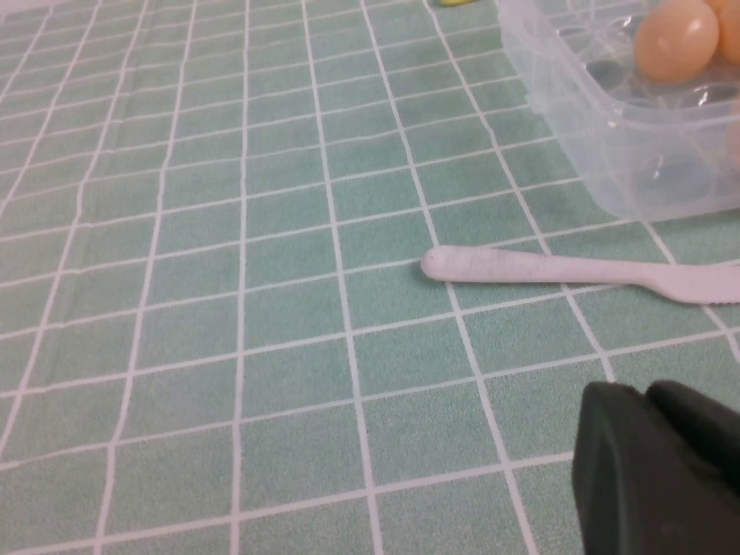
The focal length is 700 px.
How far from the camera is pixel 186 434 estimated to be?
0.29 metres

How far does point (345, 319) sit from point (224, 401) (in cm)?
6.4

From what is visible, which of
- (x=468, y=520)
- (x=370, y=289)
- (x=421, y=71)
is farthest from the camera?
(x=421, y=71)

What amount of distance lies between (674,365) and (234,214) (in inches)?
9.54

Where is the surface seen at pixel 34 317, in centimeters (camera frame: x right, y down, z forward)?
(-17.1, 1.7, 35.8)

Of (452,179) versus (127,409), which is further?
(452,179)

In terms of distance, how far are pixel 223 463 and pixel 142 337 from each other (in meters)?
0.09

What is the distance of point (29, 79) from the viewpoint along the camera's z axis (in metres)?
0.59

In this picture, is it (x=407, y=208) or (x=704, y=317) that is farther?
(x=407, y=208)

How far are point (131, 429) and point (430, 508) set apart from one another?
131mm

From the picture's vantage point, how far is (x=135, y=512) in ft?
0.86

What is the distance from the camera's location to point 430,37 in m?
0.53

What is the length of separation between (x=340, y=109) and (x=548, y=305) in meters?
0.23

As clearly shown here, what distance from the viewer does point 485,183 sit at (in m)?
0.38

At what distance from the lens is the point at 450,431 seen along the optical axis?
26.5 centimetres

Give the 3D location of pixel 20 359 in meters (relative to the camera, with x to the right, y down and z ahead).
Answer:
(-0.167, 0.035, 0.337)

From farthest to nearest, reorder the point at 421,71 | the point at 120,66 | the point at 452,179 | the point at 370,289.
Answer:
the point at 120,66 → the point at 421,71 → the point at 452,179 → the point at 370,289

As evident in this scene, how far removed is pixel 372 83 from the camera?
1.600 ft

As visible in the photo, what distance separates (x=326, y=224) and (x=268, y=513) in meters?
0.17

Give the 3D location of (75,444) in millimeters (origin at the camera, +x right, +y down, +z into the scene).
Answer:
(-122, 66, 292)

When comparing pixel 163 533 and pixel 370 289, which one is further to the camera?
pixel 370 289

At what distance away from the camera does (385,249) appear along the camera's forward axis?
1.156 ft

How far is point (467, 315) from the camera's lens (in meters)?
0.31
